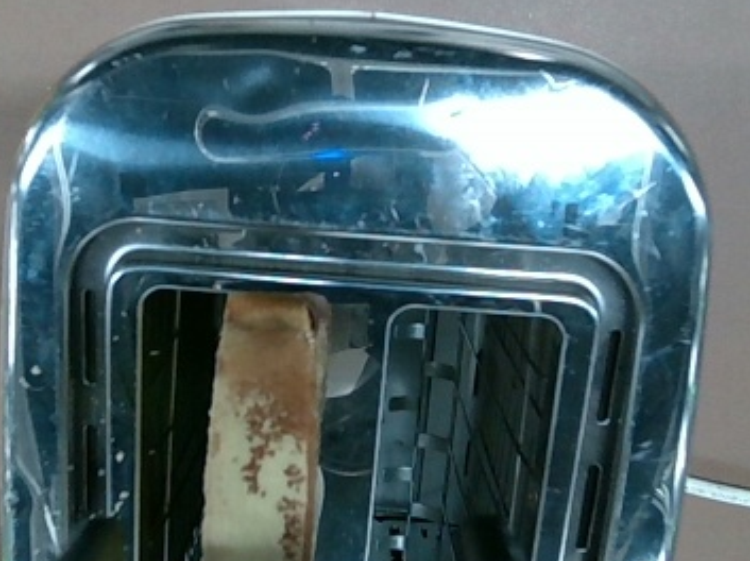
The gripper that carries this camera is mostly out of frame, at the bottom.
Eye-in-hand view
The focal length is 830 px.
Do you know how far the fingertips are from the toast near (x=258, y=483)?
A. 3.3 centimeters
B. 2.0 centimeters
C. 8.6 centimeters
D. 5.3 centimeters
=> A. 3.3 centimeters
